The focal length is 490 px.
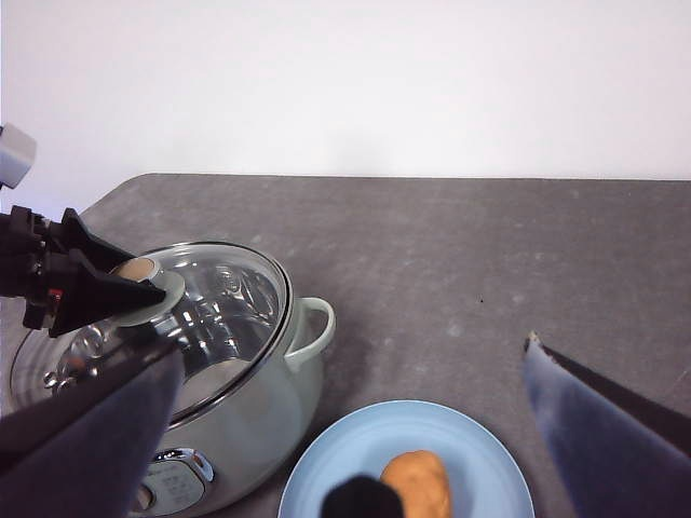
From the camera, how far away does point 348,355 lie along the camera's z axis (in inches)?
21.69

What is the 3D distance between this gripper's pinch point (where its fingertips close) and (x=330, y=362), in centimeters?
42.5

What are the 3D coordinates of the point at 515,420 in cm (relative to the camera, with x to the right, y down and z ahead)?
(14.9, 15.1, 45.3)

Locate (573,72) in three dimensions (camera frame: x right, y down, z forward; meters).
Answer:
(0.296, -0.249, 0.659)

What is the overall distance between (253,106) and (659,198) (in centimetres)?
65.7

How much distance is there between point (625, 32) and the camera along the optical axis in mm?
610

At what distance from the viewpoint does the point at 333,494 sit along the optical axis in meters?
0.42

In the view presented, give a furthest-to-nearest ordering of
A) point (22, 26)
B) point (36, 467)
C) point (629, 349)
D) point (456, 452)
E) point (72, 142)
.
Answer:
point (72, 142) → point (22, 26) → point (629, 349) → point (456, 452) → point (36, 467)

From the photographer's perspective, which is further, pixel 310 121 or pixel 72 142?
pixel 72 142

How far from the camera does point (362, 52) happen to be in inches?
29.14

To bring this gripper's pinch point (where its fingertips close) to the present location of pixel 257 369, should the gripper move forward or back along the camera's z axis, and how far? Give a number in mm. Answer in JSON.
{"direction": "forward", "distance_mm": 246}

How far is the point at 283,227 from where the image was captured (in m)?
0.79

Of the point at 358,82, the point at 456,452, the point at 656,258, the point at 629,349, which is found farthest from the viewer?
the point at 358,82

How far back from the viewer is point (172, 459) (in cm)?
35.4

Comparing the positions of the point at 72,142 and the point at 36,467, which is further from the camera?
the point at 72,142

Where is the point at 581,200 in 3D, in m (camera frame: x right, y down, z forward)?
(0.326, -0.082, 0.701)

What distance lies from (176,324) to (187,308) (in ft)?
0.07

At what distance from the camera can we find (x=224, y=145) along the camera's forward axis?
0.94m

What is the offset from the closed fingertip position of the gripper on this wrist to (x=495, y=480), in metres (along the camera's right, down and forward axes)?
(0.117, 0.159, 0.271)

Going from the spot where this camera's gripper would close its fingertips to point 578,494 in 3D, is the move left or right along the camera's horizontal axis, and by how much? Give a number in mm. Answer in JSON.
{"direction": "right", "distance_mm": 49}

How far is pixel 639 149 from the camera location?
69.4 centimetres

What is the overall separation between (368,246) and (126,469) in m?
0.61

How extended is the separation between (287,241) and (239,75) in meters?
0.31

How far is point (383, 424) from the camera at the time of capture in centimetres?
45.9

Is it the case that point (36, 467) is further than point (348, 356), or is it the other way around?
point (348, 356)

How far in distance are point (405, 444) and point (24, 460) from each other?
1.344 ft

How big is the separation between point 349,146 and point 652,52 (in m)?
0.46
